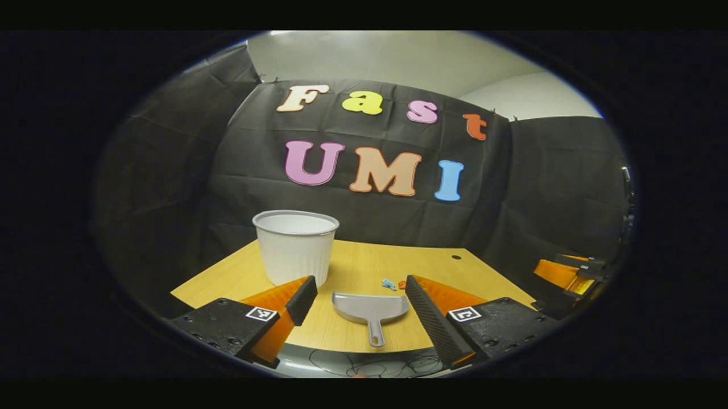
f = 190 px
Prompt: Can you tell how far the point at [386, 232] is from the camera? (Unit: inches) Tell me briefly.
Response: From the viewpoint of this photo, the point at [386, 232] is 31.5 in away.

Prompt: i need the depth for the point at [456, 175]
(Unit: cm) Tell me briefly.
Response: From the viewpoint of this photo, the point at [456, 175] is 73.6 cm away.

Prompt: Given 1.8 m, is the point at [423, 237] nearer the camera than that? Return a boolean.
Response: true

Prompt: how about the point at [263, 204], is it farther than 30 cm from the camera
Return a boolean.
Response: true

